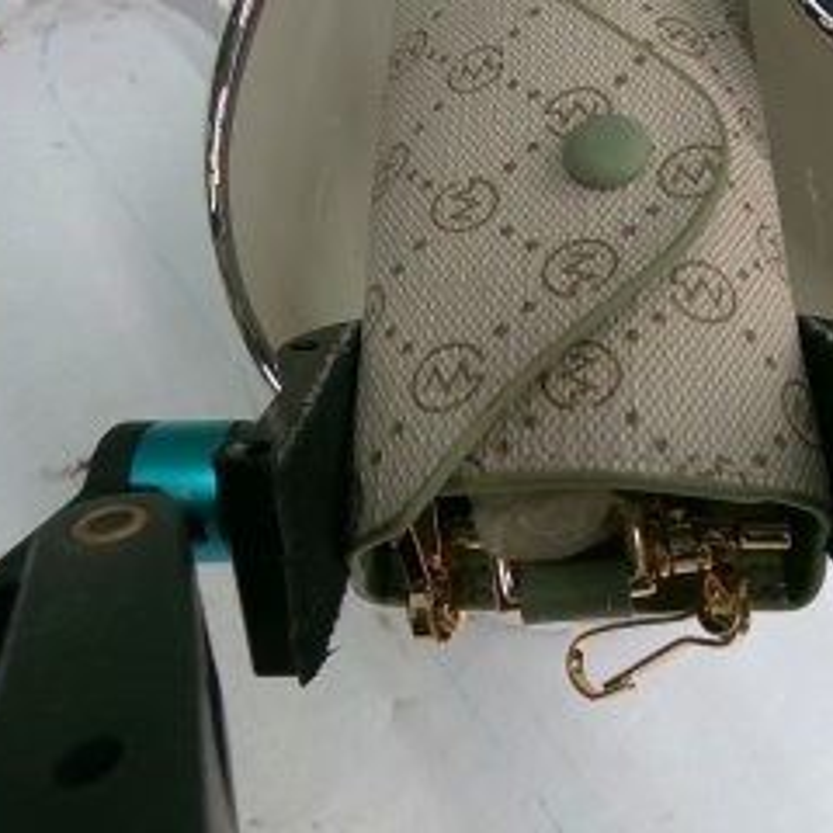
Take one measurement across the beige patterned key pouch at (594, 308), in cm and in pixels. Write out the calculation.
Physical size ≈ 5.5 cm
Edges: (369, 308), (789, 308)
Size in the image = 789 − 369 = 420 px
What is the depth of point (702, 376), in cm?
9.1
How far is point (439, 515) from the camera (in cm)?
9.6
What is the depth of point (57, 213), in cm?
18.2
